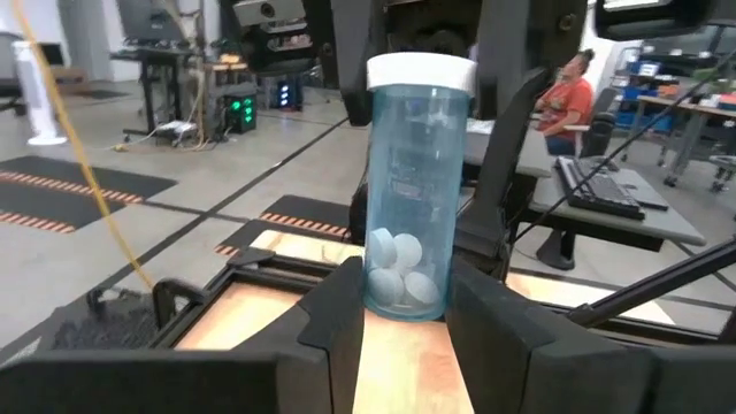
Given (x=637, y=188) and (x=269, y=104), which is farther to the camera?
(x=269, y=104)

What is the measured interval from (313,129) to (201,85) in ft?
5.092

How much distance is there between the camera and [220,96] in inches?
168.96

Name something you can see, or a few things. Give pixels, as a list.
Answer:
- seated person (566, 102)

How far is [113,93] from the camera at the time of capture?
17.257 ft

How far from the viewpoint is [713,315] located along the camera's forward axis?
207.6cm

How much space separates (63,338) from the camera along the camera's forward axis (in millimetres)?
784

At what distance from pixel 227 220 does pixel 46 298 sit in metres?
1.050

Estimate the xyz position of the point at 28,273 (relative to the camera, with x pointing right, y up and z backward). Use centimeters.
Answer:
(-168.9, -30.9, -181.7)

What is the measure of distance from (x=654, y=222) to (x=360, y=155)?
3.548m

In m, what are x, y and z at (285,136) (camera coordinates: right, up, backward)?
(-1.081, 0.942, -4.731)

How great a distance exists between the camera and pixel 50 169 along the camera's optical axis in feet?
9.746

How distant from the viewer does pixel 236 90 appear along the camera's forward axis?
4418mm

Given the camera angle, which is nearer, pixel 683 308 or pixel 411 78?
pixel 411 78

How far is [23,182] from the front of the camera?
107.22 inches

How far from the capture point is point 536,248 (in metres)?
2.592

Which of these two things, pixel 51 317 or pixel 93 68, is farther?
pixel 93 68

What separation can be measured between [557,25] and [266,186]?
317.0 cm
